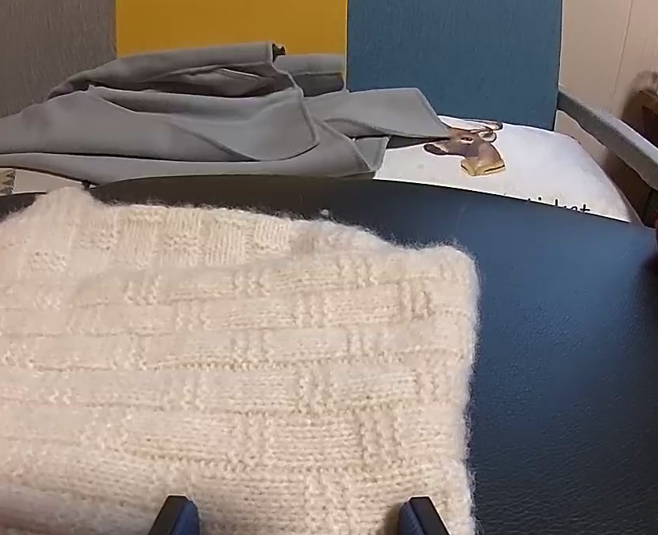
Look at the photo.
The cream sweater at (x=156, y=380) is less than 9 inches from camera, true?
yep
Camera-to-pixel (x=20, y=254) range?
7.6 inches
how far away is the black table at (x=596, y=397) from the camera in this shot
6.9 inches
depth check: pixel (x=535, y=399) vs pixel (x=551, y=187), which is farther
pixel (x=551, y=187)
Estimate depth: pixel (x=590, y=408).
6.7 inches
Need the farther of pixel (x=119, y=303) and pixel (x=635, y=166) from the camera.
pixel (x=635, y=166)
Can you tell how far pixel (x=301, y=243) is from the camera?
7.9 inches
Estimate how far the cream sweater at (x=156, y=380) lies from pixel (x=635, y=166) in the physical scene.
26.9 inches
